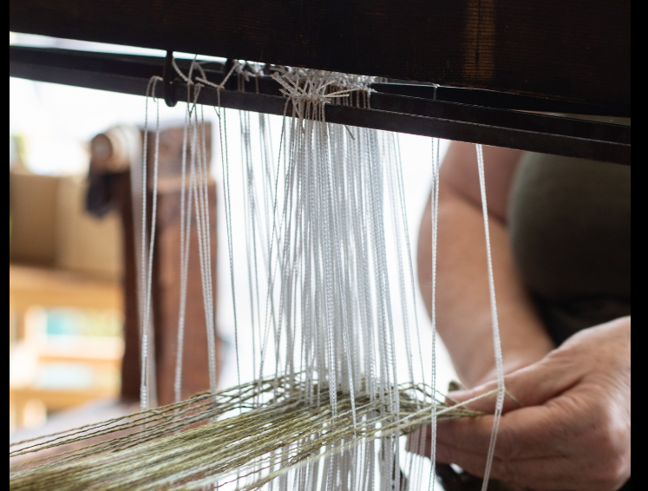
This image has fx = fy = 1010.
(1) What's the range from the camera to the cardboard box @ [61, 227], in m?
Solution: 2.044 m.
